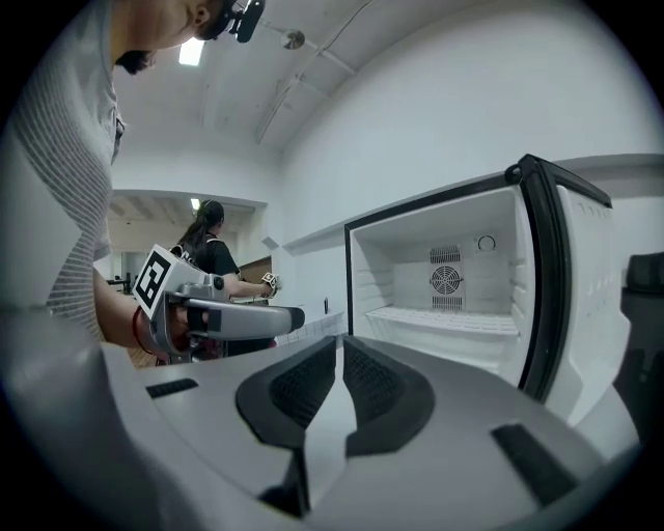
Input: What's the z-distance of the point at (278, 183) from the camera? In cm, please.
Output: It's 221.0 centimeters away.
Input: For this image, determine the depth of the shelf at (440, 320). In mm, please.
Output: I'd estimate 315 millimeters.
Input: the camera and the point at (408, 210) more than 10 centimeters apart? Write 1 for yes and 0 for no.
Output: 1
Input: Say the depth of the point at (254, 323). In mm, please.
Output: 126 millimeters from the camera.
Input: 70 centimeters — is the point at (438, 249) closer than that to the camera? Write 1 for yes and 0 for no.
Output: 1
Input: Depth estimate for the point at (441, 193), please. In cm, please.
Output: 24.1 centimeters, roughly.
